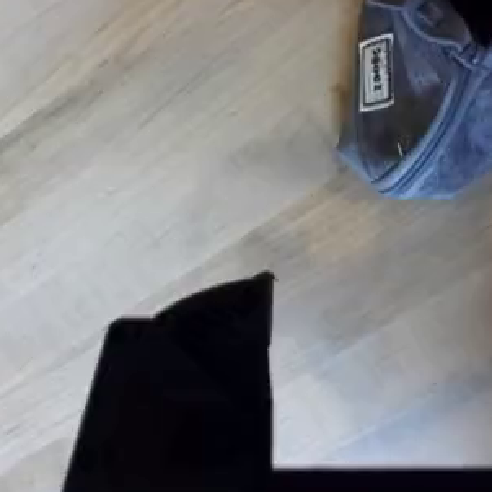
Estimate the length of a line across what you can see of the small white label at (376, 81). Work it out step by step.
Physical size ≈ 3.7 cm
Endpoints: (376, 36), (376, 109)
Size in pixels = 109 - 36 = 73 px
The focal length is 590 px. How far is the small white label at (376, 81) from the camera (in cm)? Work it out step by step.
Distance = focal length · physical size / size in pixels = 590 · 3.7 / 73 = 29.9 cm
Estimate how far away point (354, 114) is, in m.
0.33
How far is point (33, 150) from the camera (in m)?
0.38
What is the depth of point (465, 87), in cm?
27.8
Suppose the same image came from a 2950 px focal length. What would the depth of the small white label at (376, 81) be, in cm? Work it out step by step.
Distance = focal length · physical size / size in pixels = 2950 · 3.7 / 73 = 149.5 cm
